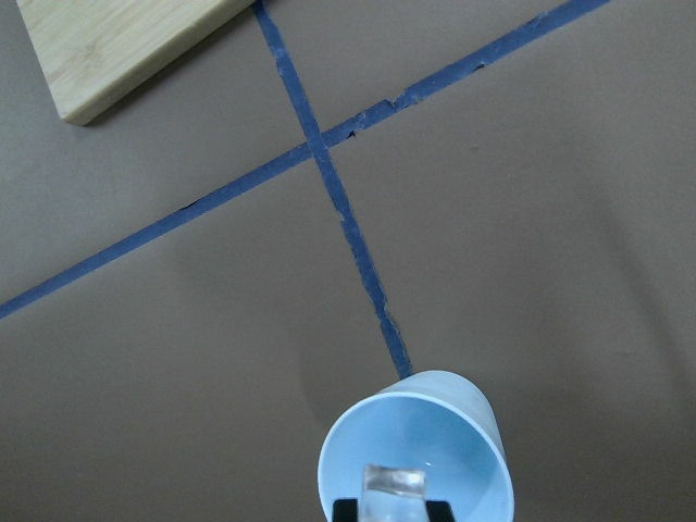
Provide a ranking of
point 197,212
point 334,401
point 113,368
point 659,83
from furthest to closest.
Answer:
point 113,368 > point 197,212 > point 334,401 > point 659,83

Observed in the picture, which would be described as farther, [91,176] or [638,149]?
[91,176]

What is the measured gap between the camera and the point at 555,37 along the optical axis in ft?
0.814

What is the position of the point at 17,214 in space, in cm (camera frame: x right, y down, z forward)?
(-24.8, -3.3, 37.5)

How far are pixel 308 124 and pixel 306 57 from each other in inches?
1.54

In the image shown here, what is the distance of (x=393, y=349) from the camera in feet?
0.923

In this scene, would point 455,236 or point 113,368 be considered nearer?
point 455,236

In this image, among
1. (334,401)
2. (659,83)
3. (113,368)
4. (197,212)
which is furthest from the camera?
(113,368)

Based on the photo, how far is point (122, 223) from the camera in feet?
1.122

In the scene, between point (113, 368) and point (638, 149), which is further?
point (113, 368)

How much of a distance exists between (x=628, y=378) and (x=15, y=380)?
1.358 feet

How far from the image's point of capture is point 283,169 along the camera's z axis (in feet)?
0.984

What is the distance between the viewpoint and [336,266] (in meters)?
0.291

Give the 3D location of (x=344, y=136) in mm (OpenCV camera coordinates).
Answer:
(-3, -70, 287)

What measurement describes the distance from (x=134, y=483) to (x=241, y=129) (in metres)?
0.251

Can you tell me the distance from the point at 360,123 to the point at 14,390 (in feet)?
1.086

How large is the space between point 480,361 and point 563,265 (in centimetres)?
6.5

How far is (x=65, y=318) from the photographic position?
1.189 feet

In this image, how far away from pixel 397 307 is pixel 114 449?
0.755 ft

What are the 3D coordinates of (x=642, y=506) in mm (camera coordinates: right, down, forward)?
(141, 119, 242)

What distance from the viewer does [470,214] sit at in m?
0.265

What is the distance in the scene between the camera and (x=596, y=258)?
24.5 centimetres

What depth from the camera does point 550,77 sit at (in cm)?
24.9
